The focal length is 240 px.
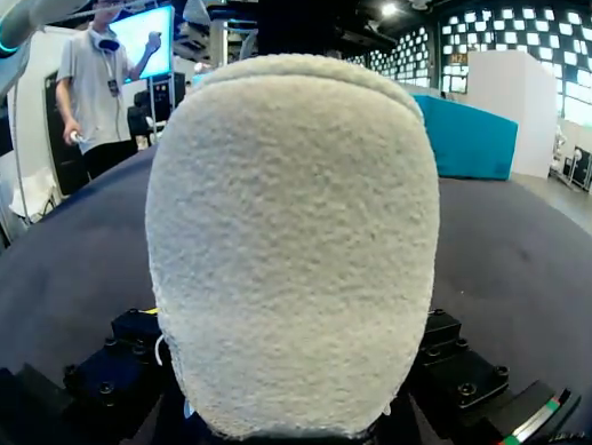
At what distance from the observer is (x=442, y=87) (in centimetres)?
478.9

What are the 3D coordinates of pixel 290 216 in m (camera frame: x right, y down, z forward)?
(-0.001, -0.001, 0.046)

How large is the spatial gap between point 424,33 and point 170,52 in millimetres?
6572

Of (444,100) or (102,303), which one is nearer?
(102,303)

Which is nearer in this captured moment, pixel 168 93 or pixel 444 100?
pixel 444 100

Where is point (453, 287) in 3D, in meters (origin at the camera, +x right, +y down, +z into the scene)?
(0.119, 0.050, 0.149)

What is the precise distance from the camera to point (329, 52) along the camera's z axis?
0.140 meters

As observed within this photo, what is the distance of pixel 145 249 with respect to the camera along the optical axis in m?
0.185

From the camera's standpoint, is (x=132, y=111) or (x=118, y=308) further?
(x=132, y=111)

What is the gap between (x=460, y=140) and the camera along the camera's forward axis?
341mm

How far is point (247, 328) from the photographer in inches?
1.82

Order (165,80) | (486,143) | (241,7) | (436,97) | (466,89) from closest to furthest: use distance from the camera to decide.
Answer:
(241,7) < (436,97) < (486,143) < (165,80) < (466,89)

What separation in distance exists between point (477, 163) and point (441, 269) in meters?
0.347

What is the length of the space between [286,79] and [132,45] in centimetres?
227.9

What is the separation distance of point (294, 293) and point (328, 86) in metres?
0.044

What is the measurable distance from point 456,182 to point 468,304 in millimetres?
302

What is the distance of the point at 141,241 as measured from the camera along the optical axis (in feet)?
0.642

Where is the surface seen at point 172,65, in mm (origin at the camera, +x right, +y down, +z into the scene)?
(-1006, -1269, 1463)

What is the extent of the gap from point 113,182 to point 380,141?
477 mm

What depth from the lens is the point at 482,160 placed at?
0.366 metres

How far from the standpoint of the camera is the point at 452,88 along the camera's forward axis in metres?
4.540

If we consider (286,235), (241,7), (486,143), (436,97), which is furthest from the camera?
(486,143)

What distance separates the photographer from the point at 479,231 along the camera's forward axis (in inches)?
8.48
